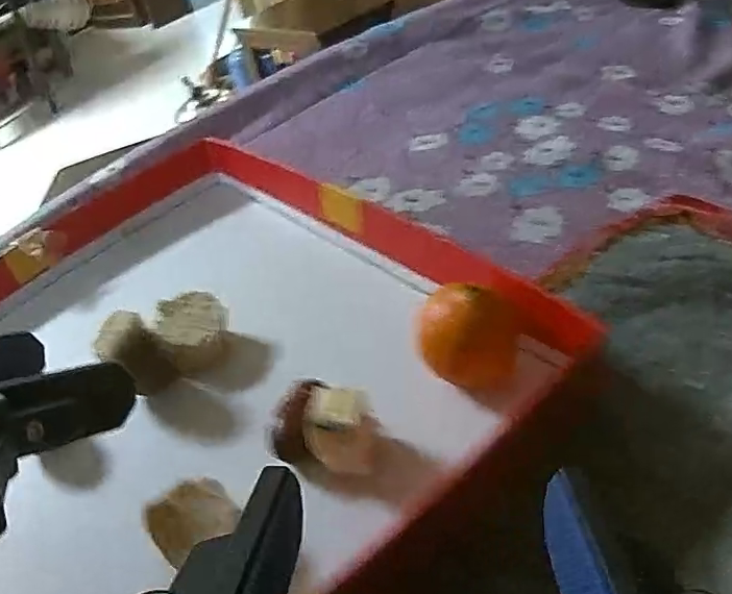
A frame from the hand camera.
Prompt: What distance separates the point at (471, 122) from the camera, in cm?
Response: 36.1 cm.

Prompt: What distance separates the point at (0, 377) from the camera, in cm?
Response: 18.0 cm.

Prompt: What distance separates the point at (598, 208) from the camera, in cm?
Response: 28.2 cm.

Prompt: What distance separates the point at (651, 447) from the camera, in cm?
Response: 18.3 cm.

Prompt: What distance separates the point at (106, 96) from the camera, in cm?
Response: 274.8 cm.

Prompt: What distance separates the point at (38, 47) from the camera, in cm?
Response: 291.0 cm.

